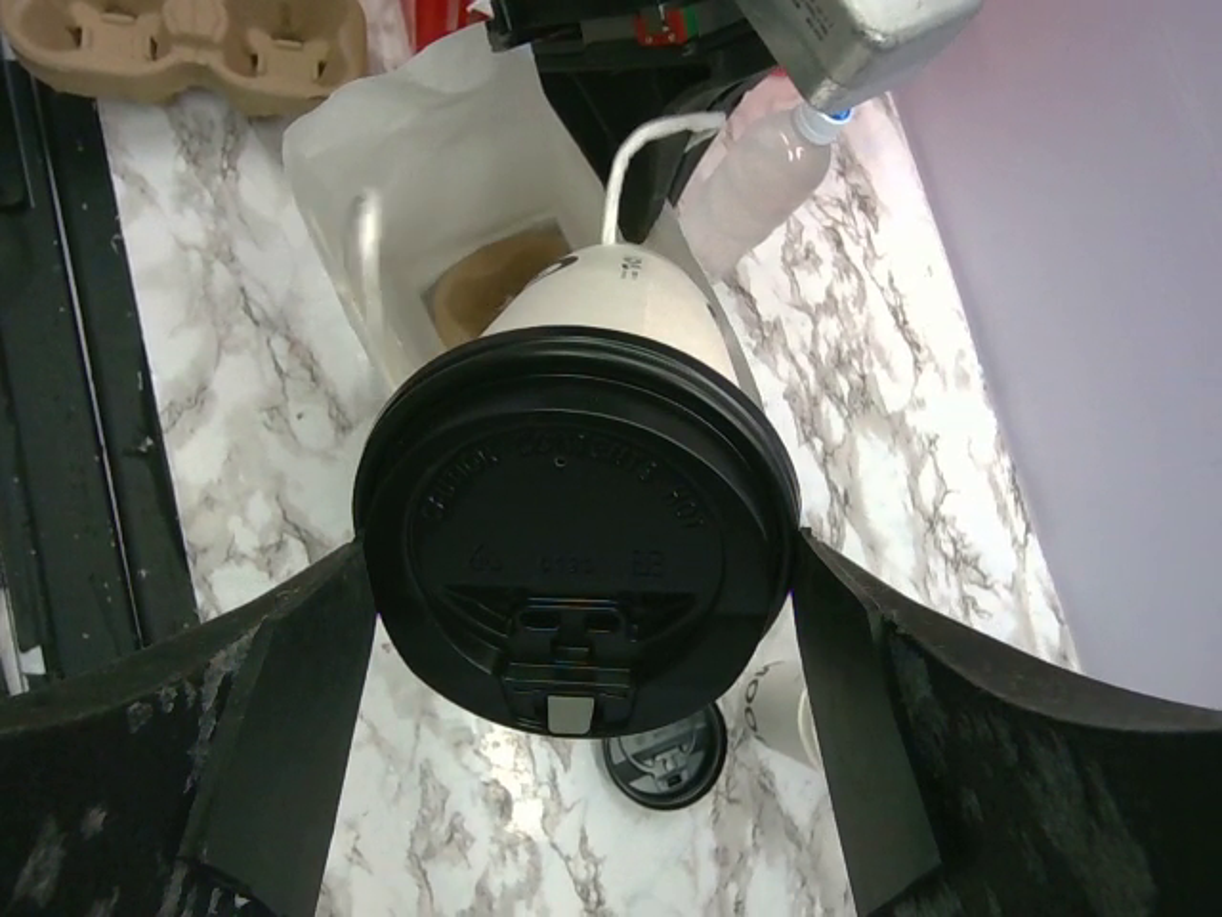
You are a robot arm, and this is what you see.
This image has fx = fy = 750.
the black lid located at [579, 501]_width: 0.08 m
depth at the black lid located at [579, 501]: 0.13 m
